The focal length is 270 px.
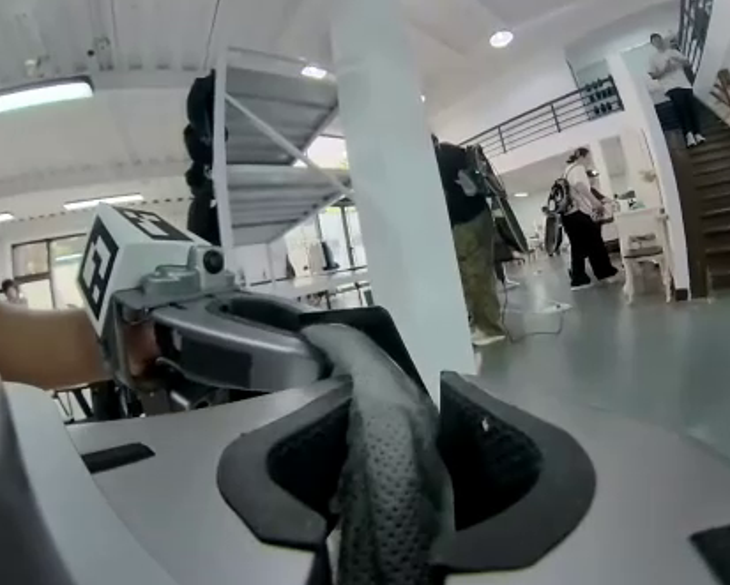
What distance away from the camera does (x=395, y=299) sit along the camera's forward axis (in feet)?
2.76

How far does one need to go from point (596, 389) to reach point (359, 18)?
1.82 meters

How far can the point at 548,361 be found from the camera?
1.30 meters

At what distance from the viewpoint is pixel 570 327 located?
1.58 m

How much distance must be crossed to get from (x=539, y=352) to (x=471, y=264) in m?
0.72

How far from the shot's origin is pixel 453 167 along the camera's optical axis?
4.950 ft

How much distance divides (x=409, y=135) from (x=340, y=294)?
5.88 metres

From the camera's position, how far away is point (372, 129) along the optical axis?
73.8cm

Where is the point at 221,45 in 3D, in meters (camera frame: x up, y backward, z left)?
(0.808, -0.640, 0.535)

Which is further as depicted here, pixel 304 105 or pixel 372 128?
pixel 304 105

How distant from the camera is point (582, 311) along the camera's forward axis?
1750mm

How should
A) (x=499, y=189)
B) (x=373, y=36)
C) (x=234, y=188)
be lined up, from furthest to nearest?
(x=499, y=189), (x=234, y=188), (x=373, y=36)

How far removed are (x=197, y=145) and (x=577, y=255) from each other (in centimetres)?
327.1

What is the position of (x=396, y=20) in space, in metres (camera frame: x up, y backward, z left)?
(1.029, -0.697, -0.081)

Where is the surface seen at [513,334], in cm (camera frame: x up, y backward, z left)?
(-34.5, -179.7, -108.1)

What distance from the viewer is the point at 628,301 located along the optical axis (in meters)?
1.58

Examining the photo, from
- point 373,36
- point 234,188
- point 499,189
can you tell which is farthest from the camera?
point 499,189

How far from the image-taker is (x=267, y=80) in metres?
0.82

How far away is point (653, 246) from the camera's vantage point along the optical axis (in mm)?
1401

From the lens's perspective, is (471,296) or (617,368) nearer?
(617,368)

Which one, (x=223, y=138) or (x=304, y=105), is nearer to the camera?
(x=223, y=138)

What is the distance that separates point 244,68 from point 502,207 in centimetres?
158.6

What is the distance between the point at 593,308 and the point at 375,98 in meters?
2.26
